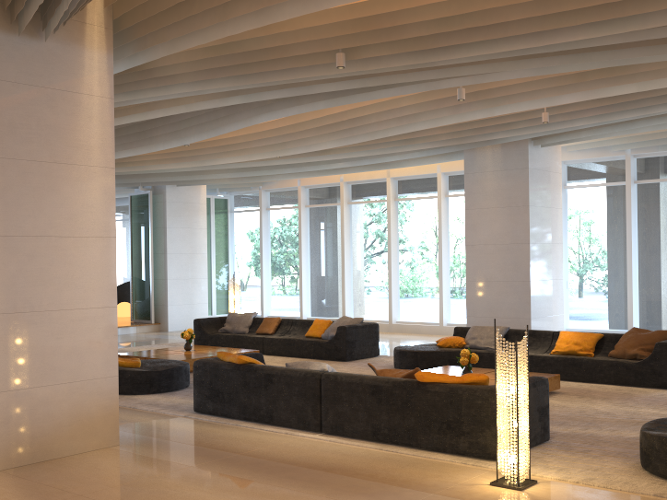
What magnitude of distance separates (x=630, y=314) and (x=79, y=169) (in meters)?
10.9

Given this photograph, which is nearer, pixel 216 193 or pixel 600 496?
pixel 600 496

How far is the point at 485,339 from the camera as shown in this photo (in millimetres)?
11741

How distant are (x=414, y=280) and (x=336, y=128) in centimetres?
627

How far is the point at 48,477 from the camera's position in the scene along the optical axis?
6.33 metres

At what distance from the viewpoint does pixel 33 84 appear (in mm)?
6872

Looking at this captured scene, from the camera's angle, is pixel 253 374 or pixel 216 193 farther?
pixel 216 193

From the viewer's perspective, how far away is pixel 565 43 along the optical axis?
24.0ft

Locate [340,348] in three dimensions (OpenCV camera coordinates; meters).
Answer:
(0.11, 1.58, 13.07)

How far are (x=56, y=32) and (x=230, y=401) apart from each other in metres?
3.90

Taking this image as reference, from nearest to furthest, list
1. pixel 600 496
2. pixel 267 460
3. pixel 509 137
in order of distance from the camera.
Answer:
pixel 600 496, pixel 267 460, pixel 509 137

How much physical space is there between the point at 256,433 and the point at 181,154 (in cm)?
892

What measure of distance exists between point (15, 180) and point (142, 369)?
4.09m

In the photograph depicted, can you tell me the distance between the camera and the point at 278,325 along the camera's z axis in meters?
15.0

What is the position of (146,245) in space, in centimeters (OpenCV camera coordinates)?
(-453, -11, 1994)

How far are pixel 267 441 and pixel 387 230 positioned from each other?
37.3 ft

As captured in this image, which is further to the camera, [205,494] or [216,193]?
[216,193]

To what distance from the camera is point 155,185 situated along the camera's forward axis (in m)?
19.7

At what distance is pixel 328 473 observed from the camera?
6.25 metres

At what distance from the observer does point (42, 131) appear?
22.7 ft

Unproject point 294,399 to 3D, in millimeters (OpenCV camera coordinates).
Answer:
(-374, 1432, 7830)

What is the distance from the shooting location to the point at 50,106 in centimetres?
698

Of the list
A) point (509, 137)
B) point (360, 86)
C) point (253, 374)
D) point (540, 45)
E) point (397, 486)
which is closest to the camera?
point (397, 486)
